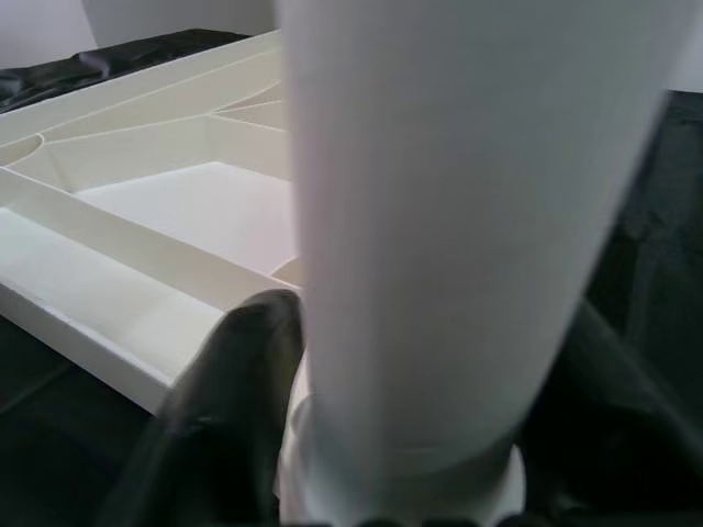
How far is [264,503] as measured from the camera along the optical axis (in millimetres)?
60

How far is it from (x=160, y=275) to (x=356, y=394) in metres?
0.16

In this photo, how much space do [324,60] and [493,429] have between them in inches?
2.06

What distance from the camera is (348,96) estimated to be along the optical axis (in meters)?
0.05

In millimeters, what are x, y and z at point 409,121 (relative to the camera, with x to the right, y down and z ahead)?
(6, -16, 51)

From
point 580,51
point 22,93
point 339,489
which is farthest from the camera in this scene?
point 22,93

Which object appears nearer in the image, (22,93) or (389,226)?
(389,226)

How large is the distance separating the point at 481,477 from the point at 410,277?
0.101 ft

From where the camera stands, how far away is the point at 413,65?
4.8 cm

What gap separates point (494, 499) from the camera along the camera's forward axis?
2.59 inches

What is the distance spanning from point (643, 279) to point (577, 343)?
221mm

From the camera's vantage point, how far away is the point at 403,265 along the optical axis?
59mm

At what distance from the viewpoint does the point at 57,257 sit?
205 millimetres

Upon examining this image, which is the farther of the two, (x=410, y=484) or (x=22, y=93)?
(x=22, y=93)

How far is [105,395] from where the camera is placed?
0.15 meters

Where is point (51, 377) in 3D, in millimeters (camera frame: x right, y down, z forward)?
(-110, 44, 158)

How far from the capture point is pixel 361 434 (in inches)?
2.41

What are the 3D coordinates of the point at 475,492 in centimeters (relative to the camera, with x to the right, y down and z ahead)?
(1.8, 3.5, 6.4)

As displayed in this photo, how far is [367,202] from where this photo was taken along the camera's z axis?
0.06 m

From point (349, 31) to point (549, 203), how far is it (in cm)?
3.2

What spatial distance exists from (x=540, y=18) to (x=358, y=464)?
0.197 ft

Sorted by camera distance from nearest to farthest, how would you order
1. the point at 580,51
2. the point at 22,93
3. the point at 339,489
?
the point at 580,51, the point at 339,489, the point at 22,93

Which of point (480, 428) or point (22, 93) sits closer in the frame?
point (480, 428)
